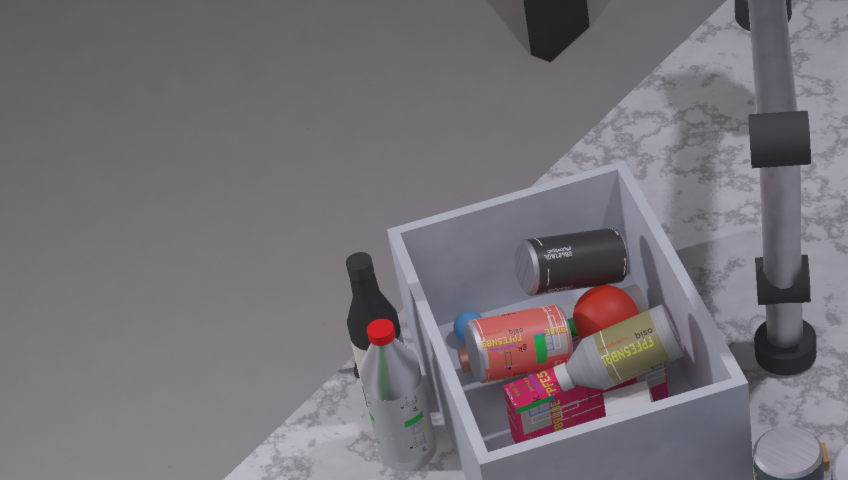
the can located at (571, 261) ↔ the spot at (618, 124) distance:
0.47 meters
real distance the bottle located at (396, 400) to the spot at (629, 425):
0.28 meters
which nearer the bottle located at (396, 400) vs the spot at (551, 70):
the bottle located at (396, 400)
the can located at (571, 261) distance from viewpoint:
2.36 meters
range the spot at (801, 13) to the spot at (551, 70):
1.11 meters
